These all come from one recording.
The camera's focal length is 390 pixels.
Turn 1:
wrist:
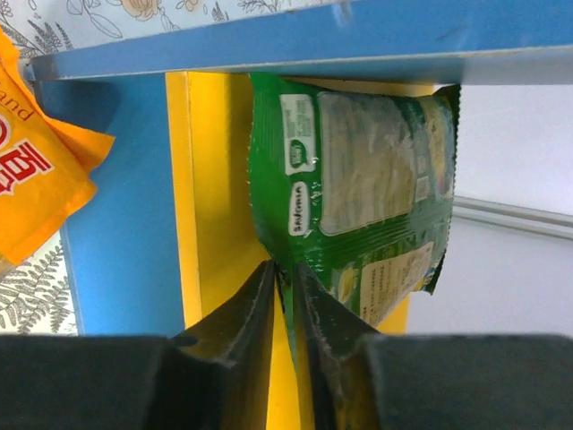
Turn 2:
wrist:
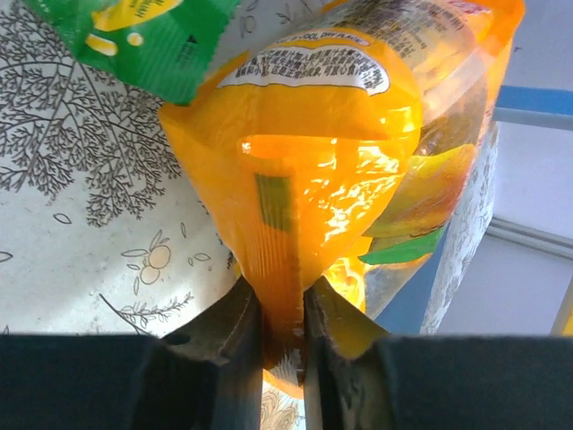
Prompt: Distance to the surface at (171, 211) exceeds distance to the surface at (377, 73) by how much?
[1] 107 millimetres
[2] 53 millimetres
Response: [2]

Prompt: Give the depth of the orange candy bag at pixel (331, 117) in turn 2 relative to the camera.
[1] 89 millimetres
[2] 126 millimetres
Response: [1]

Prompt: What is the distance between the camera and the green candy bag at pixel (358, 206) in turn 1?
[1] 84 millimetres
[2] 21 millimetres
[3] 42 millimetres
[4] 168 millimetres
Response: [4]

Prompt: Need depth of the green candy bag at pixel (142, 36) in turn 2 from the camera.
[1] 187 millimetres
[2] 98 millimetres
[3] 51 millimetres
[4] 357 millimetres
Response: [2]

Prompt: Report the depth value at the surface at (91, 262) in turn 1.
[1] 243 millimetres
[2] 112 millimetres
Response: [1]

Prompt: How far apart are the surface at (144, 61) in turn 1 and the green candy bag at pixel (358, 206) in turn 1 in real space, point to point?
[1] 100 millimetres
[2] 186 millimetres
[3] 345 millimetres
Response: [1]

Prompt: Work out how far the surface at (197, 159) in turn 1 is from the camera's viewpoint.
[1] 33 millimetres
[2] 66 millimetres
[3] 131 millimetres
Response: [3]

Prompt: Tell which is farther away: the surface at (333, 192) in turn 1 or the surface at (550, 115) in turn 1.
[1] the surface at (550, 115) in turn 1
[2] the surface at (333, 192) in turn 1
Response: [1]

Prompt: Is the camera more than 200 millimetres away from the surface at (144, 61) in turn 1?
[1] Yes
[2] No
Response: [2]

